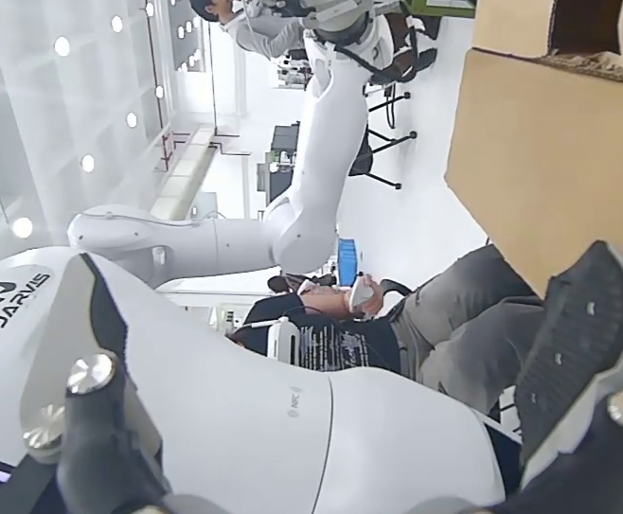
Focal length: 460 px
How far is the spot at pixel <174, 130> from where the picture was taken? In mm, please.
About 6615 mm from the camera.
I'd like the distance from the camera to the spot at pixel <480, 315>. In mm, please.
Its depth is about 943 mm.
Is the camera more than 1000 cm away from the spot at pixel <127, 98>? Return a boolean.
false
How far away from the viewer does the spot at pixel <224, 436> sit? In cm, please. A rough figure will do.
Around 43 cm.
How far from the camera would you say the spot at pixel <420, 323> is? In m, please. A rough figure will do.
The depth is 1.13 m.
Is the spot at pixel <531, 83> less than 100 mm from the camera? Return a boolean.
false
